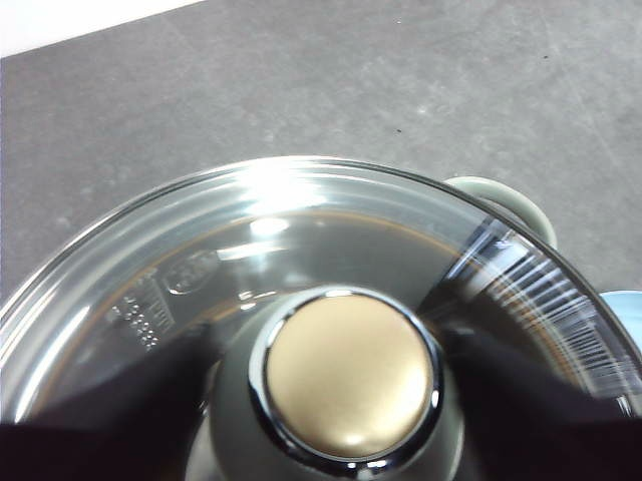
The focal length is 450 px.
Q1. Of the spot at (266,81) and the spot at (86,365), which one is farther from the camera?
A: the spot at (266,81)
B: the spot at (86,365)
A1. A: the spot at (266,81)

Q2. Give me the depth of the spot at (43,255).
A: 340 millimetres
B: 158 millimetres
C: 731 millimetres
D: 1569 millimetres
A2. A: 340 millimetres

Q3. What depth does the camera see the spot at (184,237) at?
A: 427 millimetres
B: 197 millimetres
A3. B: 197 millimetres

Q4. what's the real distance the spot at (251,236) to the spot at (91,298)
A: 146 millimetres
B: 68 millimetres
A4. B: 68 millimetres

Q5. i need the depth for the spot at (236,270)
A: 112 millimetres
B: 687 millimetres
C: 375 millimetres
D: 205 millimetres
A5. D: 205 millimetres

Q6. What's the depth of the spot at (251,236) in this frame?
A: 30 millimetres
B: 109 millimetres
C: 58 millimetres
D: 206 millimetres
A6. D: 206 millimetres

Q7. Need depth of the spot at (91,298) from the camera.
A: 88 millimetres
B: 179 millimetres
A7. B: 179 millimetres

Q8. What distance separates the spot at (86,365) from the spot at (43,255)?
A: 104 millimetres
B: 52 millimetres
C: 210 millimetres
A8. C: 210 millimetres

